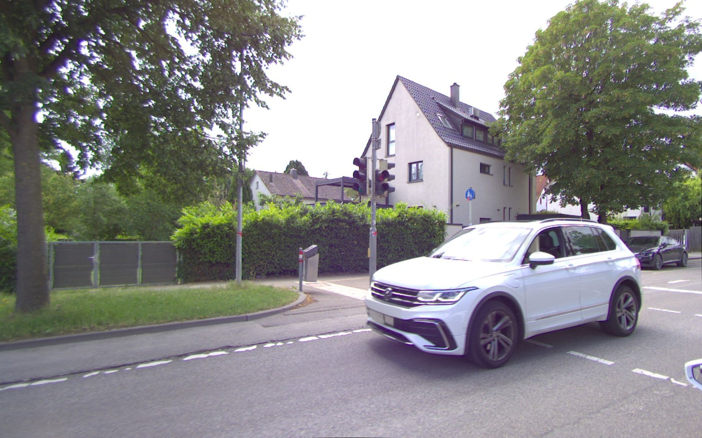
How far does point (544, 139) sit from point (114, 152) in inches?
768

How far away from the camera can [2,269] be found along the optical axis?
35.8 ft

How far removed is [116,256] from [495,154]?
2195 centimetres

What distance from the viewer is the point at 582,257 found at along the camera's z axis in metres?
4.63

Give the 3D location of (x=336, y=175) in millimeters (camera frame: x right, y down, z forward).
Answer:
(-1015, -2718, 21775)

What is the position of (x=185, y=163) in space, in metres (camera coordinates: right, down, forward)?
(-3.90, -1.31, 8.37)

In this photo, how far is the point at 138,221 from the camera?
27759 mm

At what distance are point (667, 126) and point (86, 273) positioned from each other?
25.2 meters

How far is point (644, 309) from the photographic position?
5611 mm

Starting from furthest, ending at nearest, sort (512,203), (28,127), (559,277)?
(512,203) > (28,127) > (559,277)

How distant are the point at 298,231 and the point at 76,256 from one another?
7.30 metres

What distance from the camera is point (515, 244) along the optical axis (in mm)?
6504

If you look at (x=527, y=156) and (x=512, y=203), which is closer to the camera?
(x=527, y=156)

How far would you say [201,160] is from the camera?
7.77 m

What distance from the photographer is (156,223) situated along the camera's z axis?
26696mm

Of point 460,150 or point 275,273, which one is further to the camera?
point 460,150

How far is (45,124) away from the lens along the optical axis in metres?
7.06

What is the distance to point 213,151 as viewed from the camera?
8.37 meters

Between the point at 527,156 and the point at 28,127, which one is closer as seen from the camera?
the point at 28,127

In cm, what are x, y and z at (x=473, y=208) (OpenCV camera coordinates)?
(750, -81, 2250)

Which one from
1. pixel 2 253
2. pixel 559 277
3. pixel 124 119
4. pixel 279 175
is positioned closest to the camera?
pixel 559 277

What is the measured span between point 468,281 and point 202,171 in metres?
6.58

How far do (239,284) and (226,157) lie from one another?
9.71 ft
